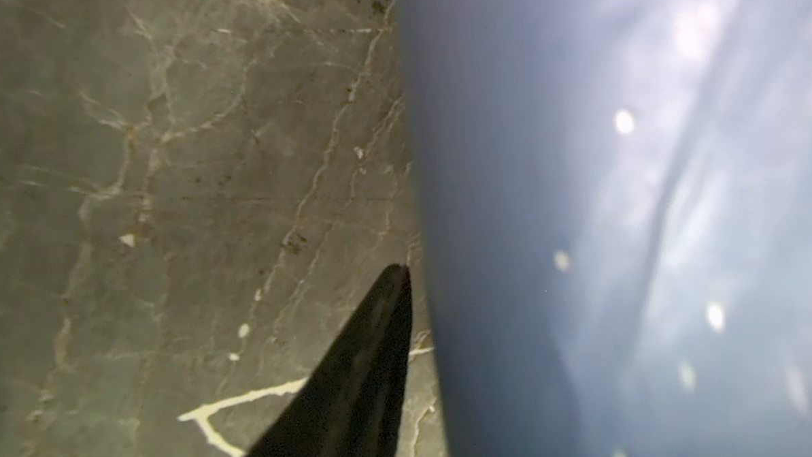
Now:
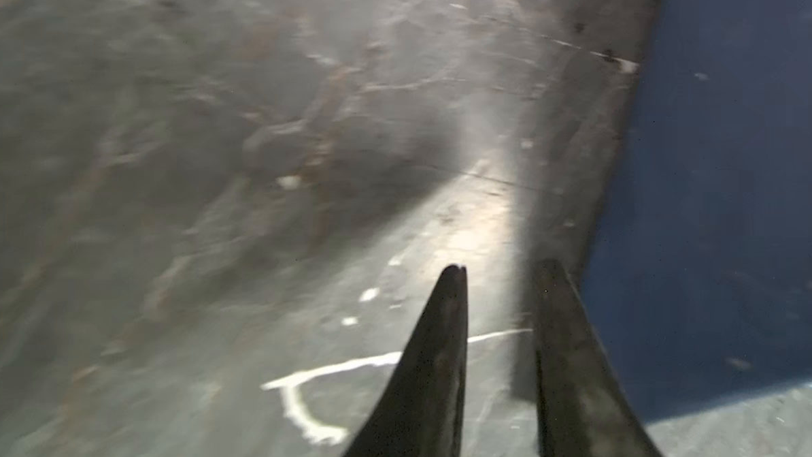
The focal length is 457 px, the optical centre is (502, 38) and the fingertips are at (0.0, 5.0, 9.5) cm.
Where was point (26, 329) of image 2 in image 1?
out of view
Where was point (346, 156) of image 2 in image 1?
[171, 207]
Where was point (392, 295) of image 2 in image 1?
[267, 329]
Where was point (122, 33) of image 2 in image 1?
out of view
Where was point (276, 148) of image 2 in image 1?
[105, 212]
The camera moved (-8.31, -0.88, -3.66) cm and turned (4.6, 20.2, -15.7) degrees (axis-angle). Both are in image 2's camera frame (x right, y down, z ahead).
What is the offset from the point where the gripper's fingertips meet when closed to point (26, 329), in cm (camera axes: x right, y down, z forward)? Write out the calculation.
Match in image 1: out of view, so can't triangulate
Depth: about 9.0 cm
Right of the camera: about -9.4 cm
Down from the camera: about 5.4 cm
Offset = (right, down, depth) - fingertips = (-9.4, 5.4, 9.0) - (0.0, 5.0, 9.5) = (-9.4, 0.4, -0.5) cm
Would closing now pinch that exact spot? no
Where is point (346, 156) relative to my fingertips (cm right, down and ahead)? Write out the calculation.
Match in image 1: (171, 207)
Lens distortion: small
Without the rotation = (171, 207) rotated by (-4.6, -20.2, 15.7) degrees = (-269, 167)
Parallax in x = -269 - 346 = -615 px
Pixels from centre = -269 - 502 = -771 px
Depth = (focal length * move right - pixels from centre * move ahead) / parallax = (457 * (-8.31) - (-771) * (-3.66)) / (-615) = (-3797.67 - 2821.86) / (-615) = -6619.53 / (-615) = 10.8 cm
Right of the camera: about -3.7 cm
Down from the camera: about 2.6 cm
Offset = (right, down, depth) - fingertips = (-3.7, 2.6, 10.8) - (0.0, 5.0, 9.5) = (-3.7, -2.4, 1.3) cm
Would closing now pinch that exact spot? no
